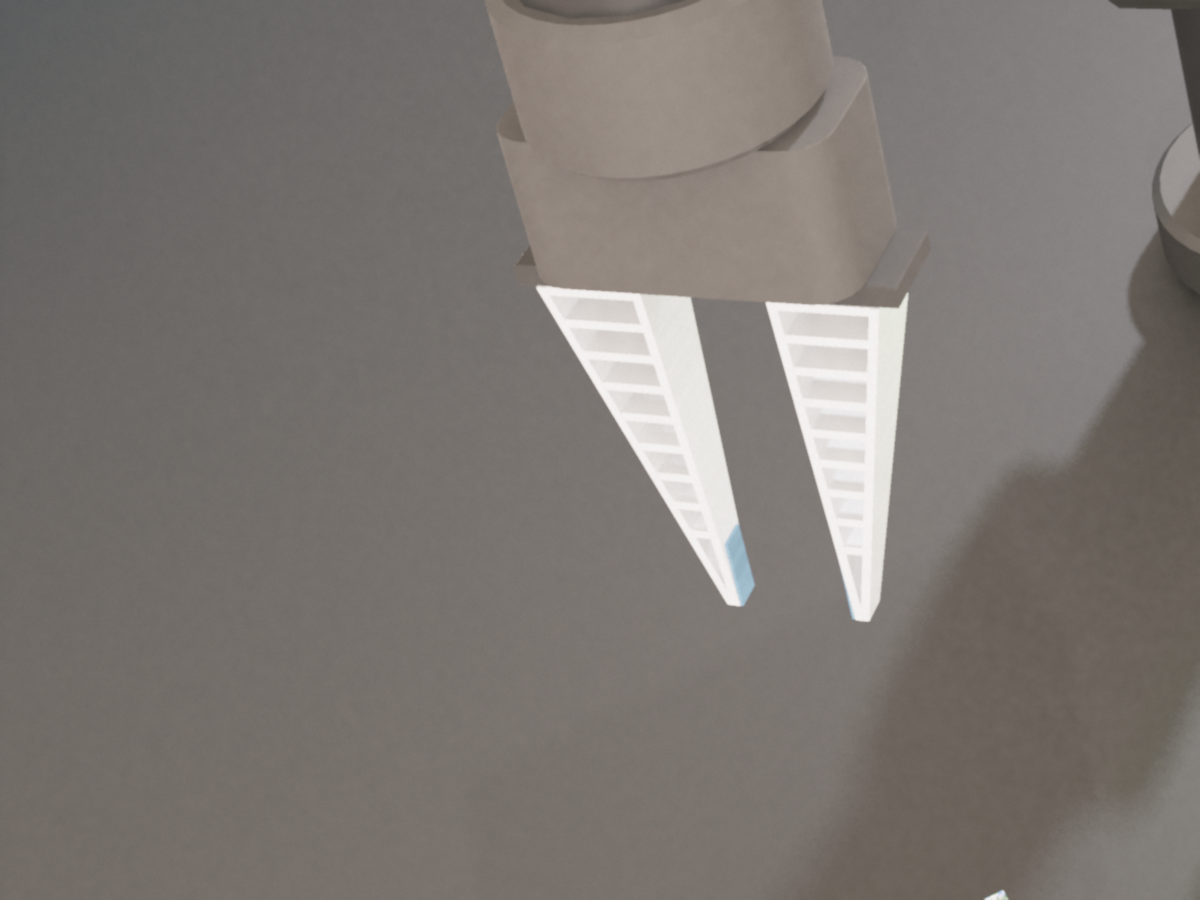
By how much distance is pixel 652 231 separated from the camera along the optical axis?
24.36 inches

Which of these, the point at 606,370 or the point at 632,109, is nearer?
the point at 632,109

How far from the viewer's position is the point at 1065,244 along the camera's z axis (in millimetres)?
1173

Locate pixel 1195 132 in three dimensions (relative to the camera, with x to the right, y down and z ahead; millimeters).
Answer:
(245, -131, 1101)

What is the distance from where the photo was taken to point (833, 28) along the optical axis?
1.321 metres

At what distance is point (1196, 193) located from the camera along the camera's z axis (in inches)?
44.09

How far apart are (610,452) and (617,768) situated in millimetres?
171

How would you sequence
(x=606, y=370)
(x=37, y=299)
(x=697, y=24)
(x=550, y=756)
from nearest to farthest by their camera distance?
1. (x=697, y=24)
2. (x=606, y=370)
3. (x=550, y=756)
4. (x=37, y=299)

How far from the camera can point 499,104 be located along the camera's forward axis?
136.1cm

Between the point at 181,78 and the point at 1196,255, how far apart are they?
0.607 metres

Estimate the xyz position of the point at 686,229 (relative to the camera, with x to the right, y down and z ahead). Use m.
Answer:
(0.020, -0.051, 0.614)

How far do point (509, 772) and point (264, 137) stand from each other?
1.523 ft

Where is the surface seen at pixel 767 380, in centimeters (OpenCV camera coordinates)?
(7.3, -3.1, 117.3)

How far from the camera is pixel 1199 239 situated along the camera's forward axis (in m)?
1.102

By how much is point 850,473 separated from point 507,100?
2.371ft

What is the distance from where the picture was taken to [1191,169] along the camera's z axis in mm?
1130

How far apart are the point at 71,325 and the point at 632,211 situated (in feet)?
2.557

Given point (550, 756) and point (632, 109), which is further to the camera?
point (550, 756)

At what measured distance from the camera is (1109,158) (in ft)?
3.939

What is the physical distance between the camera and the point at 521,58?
0.585 metres

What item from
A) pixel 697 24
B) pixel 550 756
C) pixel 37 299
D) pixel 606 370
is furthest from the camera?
pixel 37 299

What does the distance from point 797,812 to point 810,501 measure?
0.156 meters

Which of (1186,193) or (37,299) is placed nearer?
(1186,193)
